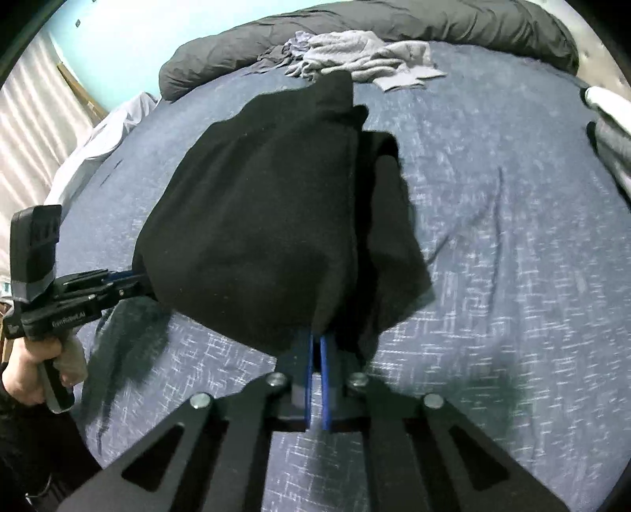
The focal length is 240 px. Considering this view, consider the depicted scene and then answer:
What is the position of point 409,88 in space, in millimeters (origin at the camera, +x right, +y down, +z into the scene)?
(154, -298, 292)

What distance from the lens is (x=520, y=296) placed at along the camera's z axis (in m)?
0.125

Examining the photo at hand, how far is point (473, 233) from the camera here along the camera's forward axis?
0.525 ft

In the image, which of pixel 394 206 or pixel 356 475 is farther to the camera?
pixel 394 206

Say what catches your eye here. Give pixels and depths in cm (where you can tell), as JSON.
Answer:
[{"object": "loose grey clothes", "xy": [363, 59]}, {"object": "black garment", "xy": [256, 220], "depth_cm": 12.6}]

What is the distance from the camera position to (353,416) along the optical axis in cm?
6.4

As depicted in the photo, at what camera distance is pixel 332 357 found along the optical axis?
3.75 inches

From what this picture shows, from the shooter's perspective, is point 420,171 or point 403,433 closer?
point 403,433

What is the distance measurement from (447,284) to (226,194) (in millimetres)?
160

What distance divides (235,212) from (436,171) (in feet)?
0.608

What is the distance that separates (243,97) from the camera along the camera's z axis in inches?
17.39

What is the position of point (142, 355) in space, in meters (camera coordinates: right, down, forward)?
(-0.175, 0.087, 0.187)

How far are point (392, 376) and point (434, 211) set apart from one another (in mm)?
133

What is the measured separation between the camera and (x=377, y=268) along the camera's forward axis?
0.148m

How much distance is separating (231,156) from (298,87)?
37.2 cm

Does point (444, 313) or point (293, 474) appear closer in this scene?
point (293, 474)

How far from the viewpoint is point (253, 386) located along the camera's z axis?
0.073 m

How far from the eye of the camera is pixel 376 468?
41mm
